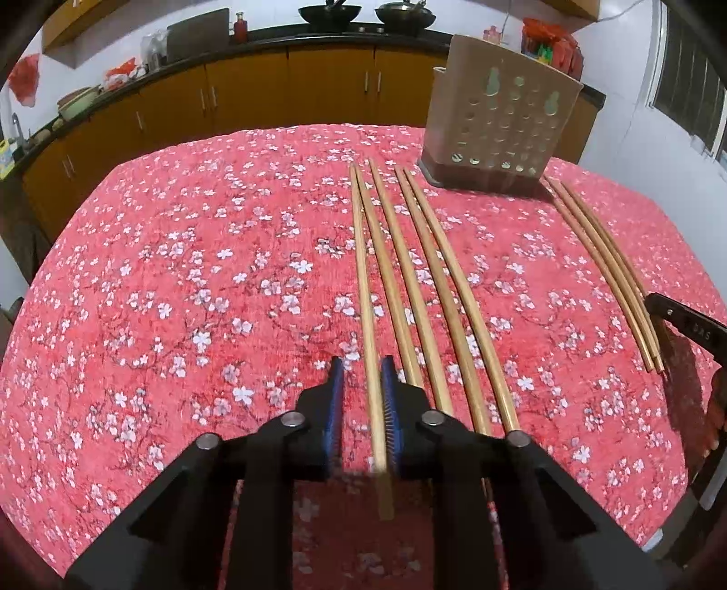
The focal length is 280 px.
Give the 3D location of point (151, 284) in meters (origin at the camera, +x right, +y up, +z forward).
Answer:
(-0.144, 0.007, 0.152)

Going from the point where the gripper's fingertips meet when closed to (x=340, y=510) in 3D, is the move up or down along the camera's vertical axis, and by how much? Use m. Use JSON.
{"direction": "down", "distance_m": 0.054}

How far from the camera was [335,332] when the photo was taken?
143 mm

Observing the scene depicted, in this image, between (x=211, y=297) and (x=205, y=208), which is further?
(x=205, y=208)

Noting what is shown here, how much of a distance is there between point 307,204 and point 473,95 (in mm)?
161

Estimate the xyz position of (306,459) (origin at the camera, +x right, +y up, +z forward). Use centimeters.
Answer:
(-1.5, -4.3, 6.3)

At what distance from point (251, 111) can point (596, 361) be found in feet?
4.680

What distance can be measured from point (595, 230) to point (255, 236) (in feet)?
1.152

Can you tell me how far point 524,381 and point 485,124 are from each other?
0.199 meters

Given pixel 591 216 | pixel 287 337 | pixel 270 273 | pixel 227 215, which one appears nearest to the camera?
pixel 287 337

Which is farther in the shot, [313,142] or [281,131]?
[281,131]

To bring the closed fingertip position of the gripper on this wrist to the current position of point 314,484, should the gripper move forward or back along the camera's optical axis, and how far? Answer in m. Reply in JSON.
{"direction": "back", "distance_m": 0.034}

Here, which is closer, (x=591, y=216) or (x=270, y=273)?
(x=270, y=273)

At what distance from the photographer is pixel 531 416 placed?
0.117 m

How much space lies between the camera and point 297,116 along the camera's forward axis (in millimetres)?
1098

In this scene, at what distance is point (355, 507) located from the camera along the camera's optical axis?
0.300ft

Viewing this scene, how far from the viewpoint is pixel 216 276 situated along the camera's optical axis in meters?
0.160

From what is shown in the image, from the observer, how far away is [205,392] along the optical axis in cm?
11.6

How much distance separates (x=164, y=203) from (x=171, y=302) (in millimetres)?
134

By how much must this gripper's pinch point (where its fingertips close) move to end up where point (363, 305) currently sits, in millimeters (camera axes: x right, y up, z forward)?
(1, 29, 22)

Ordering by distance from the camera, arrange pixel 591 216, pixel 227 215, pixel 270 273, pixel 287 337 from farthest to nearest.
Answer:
pixel 591 216, pixel 227 215, pixel 270 273, pixel 287 337

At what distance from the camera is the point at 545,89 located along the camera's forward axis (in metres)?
0.150

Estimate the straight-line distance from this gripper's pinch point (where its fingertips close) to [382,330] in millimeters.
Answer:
24

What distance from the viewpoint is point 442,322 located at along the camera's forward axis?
0.151 meters

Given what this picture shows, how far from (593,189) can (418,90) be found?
1103mm

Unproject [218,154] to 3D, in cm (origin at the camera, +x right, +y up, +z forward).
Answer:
(-16.8, 16.2, 26.5)

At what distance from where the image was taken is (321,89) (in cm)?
100.8
